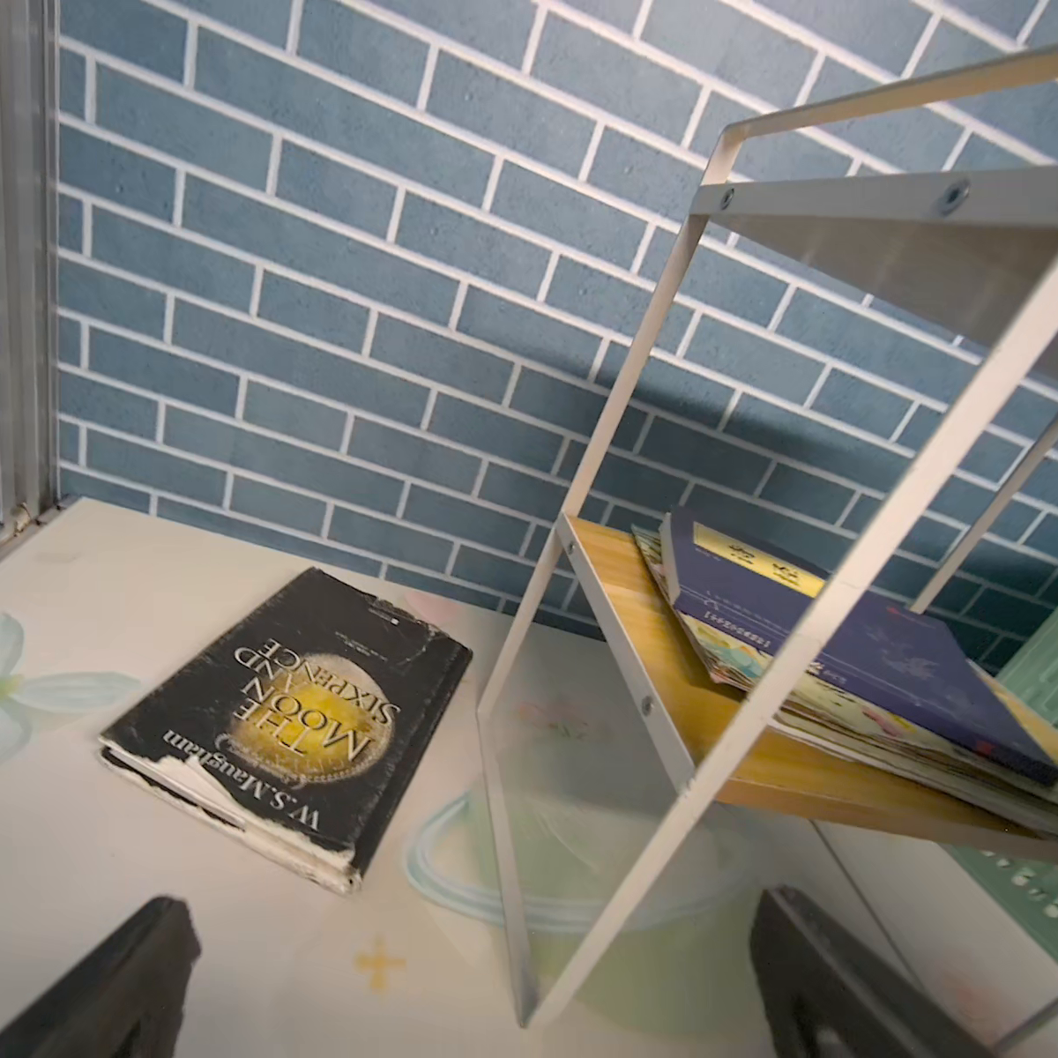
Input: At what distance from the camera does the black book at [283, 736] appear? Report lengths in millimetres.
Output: about 343 millimetres
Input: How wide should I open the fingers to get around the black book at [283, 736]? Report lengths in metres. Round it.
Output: about 0.15 metres
